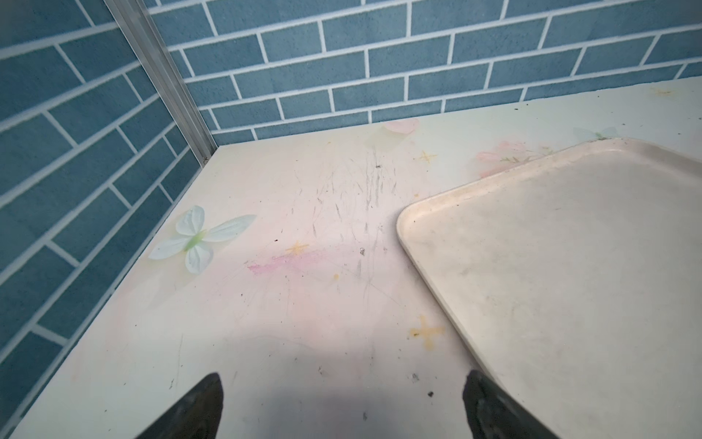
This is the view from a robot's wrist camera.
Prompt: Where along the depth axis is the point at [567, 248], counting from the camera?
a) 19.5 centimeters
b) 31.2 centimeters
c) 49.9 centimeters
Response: a

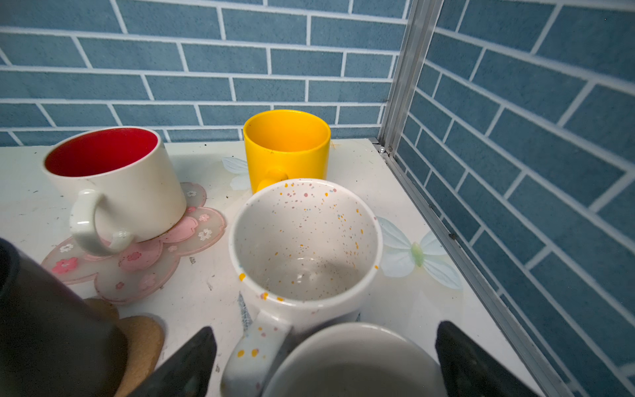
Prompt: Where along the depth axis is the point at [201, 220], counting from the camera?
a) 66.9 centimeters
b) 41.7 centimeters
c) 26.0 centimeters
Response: c

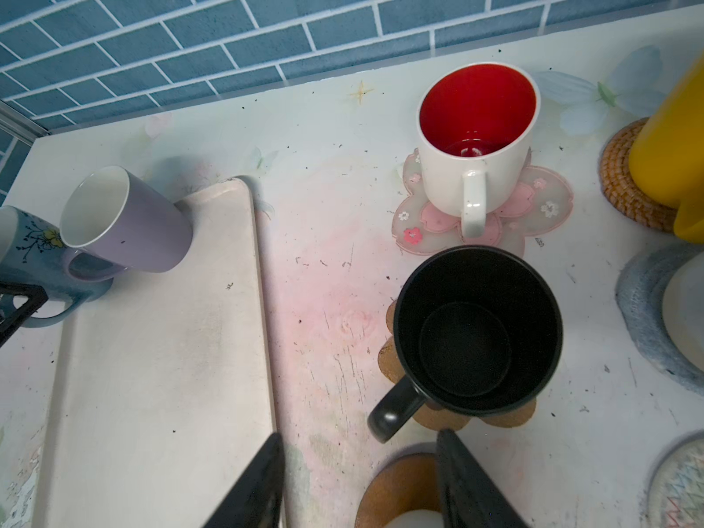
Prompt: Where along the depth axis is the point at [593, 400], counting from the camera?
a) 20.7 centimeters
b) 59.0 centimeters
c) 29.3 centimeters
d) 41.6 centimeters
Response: a

